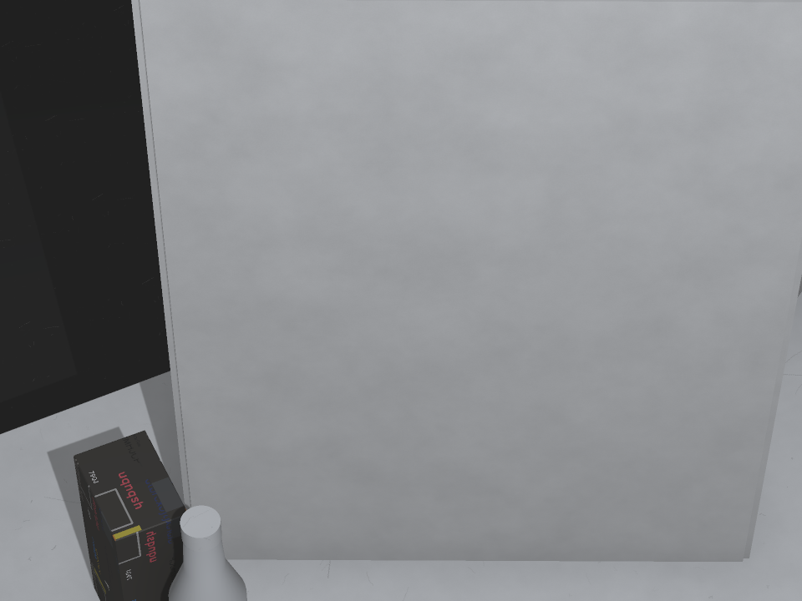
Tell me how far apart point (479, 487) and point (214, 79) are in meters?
0.49

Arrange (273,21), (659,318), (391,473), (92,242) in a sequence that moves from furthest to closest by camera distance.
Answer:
(92,242) > (391,473) > (659,318) > (273,21)

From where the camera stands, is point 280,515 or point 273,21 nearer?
point 273,21

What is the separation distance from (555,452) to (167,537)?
318mm

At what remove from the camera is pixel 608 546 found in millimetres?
2029

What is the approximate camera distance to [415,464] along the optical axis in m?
1.95

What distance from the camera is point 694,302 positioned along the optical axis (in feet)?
5.91

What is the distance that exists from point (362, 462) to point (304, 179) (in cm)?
32.5

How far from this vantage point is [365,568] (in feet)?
6.69

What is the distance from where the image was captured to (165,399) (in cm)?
216.4

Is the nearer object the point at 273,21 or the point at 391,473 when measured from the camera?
the point at 273,21

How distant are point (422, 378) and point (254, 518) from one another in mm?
227

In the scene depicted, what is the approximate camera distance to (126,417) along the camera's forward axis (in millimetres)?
2149

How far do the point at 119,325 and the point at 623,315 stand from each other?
142.6cm

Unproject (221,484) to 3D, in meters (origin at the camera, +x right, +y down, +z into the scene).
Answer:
(-0.146, 0.150, 1.969)

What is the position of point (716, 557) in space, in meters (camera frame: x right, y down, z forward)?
(0.266, 0.217, 2.040)

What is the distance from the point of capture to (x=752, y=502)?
1.98 meters

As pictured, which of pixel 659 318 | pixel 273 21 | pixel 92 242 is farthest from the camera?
pixel 92 242

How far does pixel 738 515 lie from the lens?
2.00 metres

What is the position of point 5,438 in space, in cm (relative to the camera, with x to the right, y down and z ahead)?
(-34.9, 12.2, 213.3)

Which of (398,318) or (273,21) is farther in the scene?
(398,318)

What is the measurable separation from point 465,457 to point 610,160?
348mm

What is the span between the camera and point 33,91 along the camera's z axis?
343.3 centimetres
